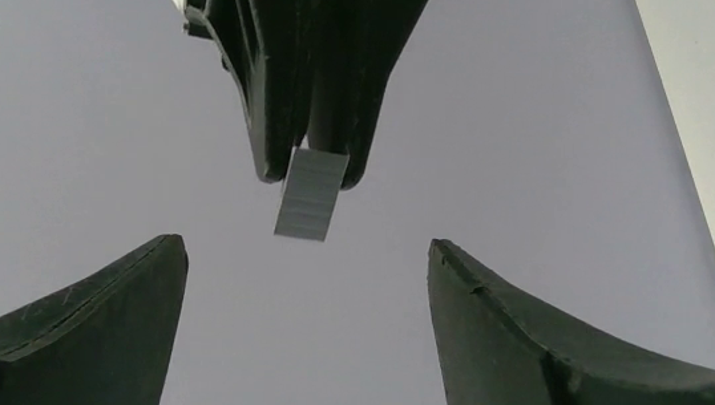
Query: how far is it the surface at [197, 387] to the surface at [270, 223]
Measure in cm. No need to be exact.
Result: I'd say 21 centimeters.
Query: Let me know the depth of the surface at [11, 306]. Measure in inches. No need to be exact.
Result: Around 28 inches.
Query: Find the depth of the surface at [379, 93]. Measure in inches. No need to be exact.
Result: Maybe 5 inches.
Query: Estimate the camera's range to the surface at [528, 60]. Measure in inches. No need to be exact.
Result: The depth is 28 inches.
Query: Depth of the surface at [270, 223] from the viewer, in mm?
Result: Looks like 698 millimeters.
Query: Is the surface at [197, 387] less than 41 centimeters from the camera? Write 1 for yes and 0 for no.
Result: 0
